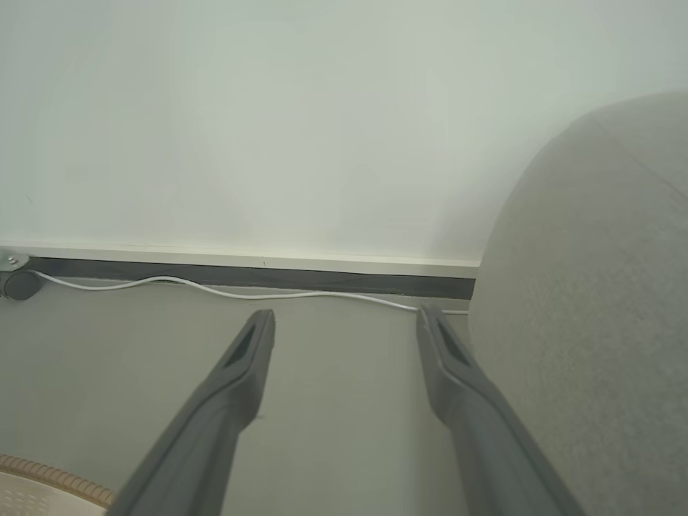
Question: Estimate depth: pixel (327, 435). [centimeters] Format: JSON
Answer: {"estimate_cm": 40}

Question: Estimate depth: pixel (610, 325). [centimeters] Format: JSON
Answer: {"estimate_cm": 16}

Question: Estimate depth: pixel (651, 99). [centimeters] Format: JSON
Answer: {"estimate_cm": 25}

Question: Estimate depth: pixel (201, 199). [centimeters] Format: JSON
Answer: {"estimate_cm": 53}

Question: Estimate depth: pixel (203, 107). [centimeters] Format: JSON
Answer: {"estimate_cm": 45}

